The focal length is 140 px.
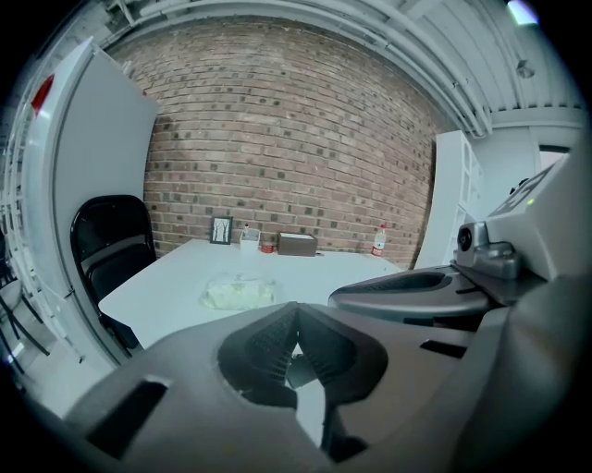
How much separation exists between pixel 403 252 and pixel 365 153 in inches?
35.12

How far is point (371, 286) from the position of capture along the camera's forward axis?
0.092 meters

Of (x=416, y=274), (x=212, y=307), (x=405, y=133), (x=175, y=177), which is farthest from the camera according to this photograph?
(x=405, y=133)

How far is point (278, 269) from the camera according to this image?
0.542 metres

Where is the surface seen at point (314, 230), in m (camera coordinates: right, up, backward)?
(0.106, 0.026, -0.825)

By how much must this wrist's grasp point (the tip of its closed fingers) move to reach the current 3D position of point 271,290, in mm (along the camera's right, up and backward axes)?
(-67, -79, -205)

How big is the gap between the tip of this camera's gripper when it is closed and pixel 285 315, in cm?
3.2

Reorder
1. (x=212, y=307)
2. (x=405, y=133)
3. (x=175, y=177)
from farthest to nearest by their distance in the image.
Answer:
(x=405, y=133), (x=175, y=177), (x=212, y=307)

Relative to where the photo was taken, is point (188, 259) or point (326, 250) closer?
point (188, 259)

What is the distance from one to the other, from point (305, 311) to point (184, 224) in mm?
856

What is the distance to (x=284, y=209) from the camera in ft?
2.489

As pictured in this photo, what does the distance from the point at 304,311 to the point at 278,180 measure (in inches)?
28.18

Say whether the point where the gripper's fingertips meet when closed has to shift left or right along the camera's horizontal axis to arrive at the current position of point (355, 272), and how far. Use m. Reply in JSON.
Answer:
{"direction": "right", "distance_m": 0.265}

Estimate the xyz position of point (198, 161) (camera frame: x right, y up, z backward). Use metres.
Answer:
(-0.514, 0.388, -0.595)

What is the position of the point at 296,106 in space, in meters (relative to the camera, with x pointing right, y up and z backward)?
(0.001, 0.718, -0.617)

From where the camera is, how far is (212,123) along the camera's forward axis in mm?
555

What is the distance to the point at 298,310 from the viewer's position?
100 millimetres

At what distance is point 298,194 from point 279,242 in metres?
0.289

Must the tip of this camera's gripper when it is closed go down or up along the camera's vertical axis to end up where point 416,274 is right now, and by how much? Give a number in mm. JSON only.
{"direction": "up", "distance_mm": 19}

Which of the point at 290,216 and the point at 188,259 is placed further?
the point at 290,216

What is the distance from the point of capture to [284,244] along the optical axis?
67.5 cm

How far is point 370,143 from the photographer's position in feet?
2.473

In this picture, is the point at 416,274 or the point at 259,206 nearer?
the point at 416,274

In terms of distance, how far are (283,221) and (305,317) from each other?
2.299ft

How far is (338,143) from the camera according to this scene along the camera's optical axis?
2.353 feet

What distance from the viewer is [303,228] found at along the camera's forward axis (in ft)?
2.655

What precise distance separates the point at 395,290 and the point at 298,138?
0.821m
